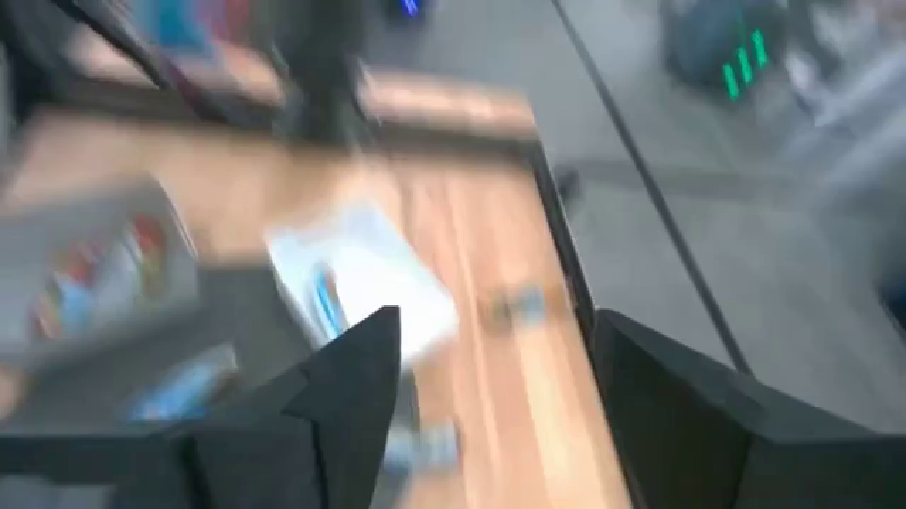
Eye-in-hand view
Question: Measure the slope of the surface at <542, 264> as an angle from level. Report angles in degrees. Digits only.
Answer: 0

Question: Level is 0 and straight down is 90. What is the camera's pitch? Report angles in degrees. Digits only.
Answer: 52

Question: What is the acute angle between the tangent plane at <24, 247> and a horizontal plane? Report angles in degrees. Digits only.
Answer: 82

